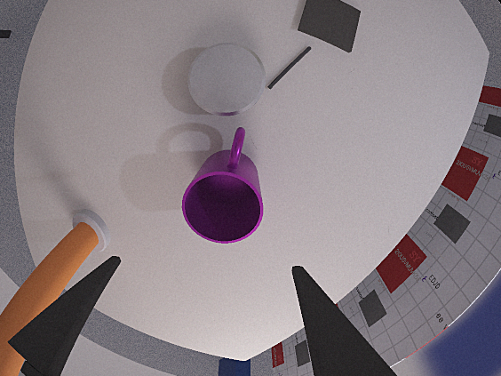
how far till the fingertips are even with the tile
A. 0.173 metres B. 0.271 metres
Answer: A
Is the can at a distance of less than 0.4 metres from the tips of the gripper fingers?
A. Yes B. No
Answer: A
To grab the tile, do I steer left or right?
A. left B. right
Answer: B
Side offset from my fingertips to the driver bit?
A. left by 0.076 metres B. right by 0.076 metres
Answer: B
